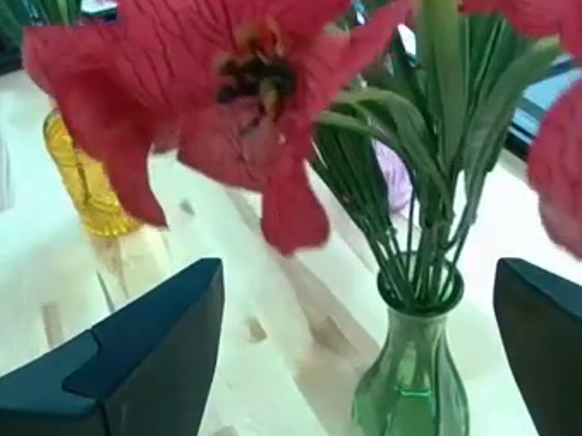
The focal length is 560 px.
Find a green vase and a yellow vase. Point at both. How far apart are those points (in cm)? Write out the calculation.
Green vase: at (412, 417), depth ≈ 27.3 cm
Yellow vase: at (107, 222), depth ≈ 44.2 cm
Difference in the image plane ≈ 23.1 cm
Depth difference = 44.2 - 27.3 = 16.9 cm
Straight-line distance = √(difference in the image plane² + depth difference²) = √(23.1² + 16.9²) = 28.6 cm
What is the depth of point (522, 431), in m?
0.31
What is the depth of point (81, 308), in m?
0.40
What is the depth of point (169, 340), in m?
0.08
